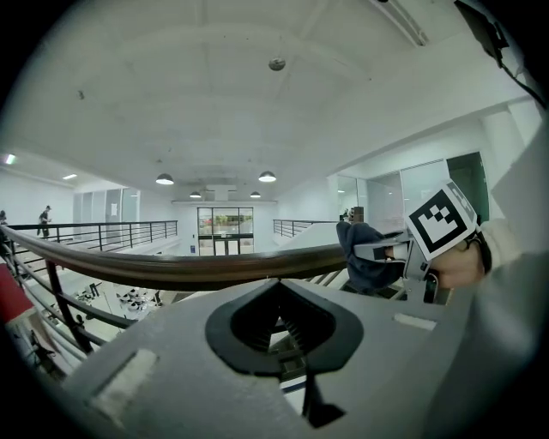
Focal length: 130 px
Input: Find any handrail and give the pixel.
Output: (171,267)
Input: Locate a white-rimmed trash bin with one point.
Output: Can't see any white-rimmed trash bin
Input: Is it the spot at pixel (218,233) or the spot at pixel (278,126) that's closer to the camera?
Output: The spot at pixel (278,126)
